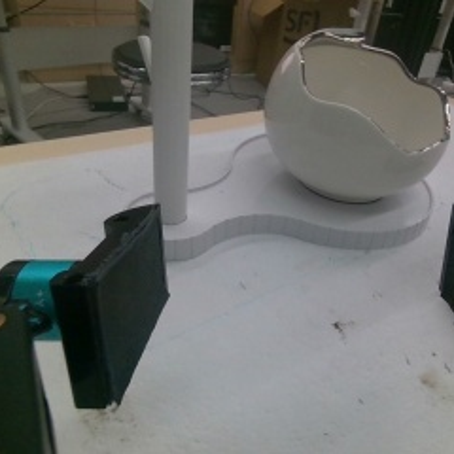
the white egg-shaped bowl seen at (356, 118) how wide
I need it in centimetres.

About 12.4 centimetres.

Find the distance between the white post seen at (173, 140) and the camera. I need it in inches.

About 8.9 inches.

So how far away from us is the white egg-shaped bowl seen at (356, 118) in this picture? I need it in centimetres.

About 24.4 centimetres.

